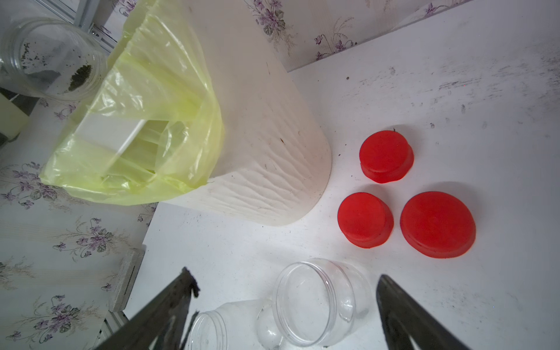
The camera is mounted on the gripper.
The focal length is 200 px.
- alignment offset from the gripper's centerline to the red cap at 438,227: Right by 17.0 cm and down by 5.8 cm
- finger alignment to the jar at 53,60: Left by 24.6 cm and up by 9.6 cm
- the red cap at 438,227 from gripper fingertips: 20.9 cm
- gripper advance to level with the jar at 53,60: 17.3 cm
